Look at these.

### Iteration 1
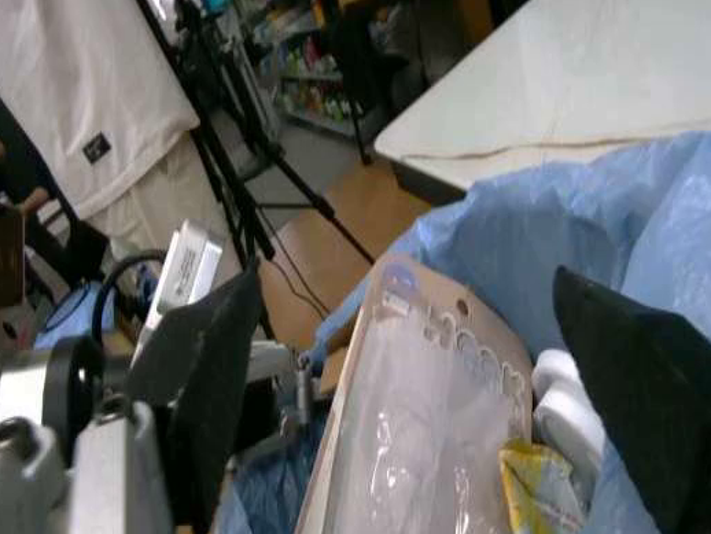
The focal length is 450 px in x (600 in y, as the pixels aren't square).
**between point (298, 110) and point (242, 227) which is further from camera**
Point (298, 110)

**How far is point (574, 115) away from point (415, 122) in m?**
0.202 m

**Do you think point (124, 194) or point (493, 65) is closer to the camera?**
Point (493, 65)


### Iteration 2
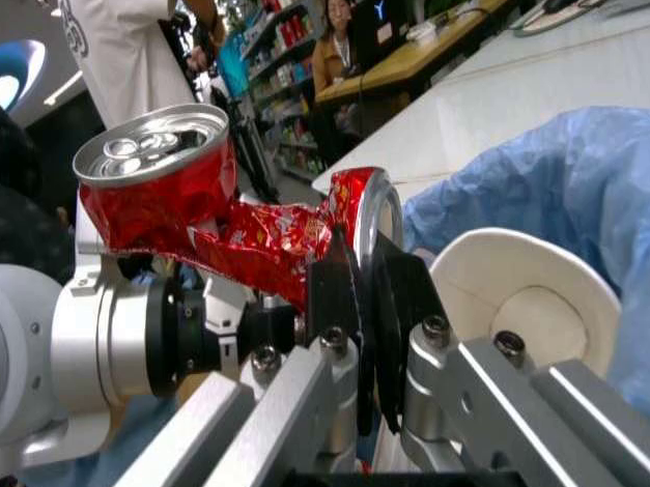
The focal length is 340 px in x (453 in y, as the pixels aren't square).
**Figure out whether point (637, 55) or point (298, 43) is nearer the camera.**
Point (637, 55)

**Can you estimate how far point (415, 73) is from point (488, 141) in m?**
0.924 m

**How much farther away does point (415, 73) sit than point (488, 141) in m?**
0.828 m

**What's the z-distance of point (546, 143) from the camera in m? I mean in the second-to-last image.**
0.360 m

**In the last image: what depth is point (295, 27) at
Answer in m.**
2.771 m

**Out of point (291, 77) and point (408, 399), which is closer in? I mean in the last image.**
Point (408, 399)

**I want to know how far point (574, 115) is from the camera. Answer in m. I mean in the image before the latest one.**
0.362 m

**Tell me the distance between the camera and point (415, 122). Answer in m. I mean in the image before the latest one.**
0.529 m

